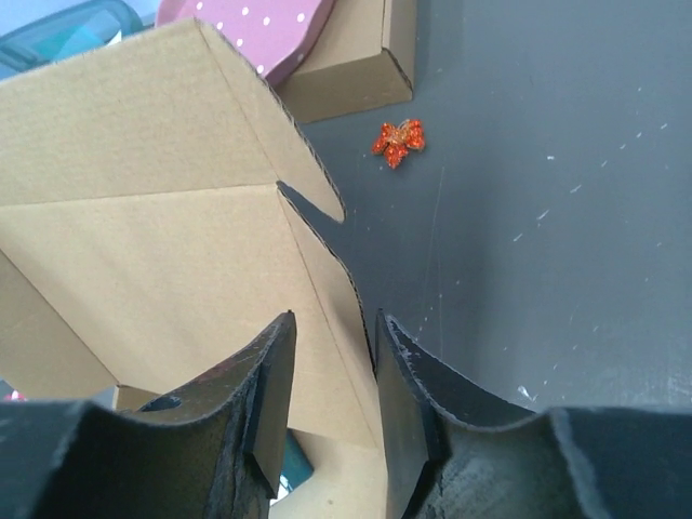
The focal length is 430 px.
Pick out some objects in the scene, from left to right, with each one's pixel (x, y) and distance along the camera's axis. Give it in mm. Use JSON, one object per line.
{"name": "teal object", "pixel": [89, 25], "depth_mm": 495}
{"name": "pink polka dot object", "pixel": [275, 36], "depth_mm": 343}
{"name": "small cardboard box", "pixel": [363, 57], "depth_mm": 313}
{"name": "orange glitter flower", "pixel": [395, 143], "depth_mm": 347}

